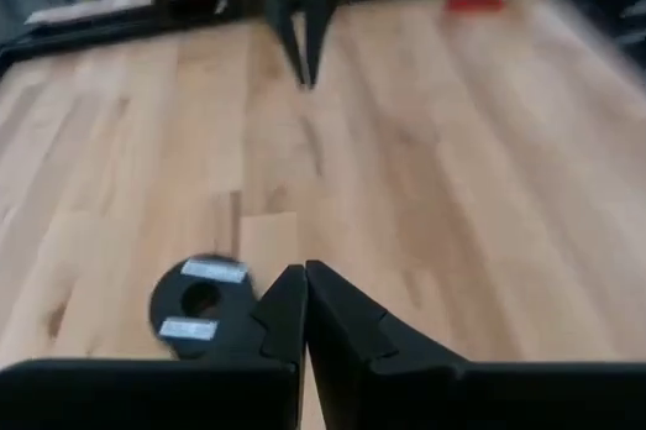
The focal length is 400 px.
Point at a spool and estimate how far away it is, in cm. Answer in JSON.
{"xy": [204, 300], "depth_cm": 26.3}
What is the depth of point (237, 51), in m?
0.517
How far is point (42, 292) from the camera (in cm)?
32.6
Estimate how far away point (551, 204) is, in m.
0.303
